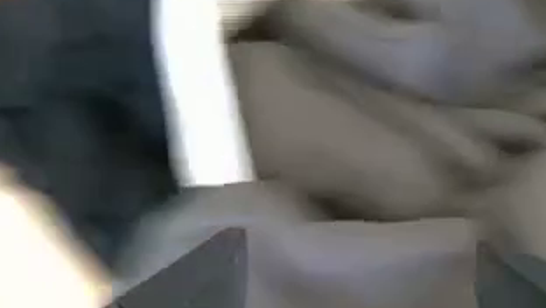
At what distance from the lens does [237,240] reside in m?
0.101

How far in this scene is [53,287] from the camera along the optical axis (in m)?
0.411

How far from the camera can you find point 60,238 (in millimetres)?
426

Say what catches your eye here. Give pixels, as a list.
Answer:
- bin (195,109)

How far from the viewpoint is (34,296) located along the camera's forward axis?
1.334 feet

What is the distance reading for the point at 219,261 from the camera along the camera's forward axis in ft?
0.291

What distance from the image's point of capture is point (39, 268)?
1.363 feet
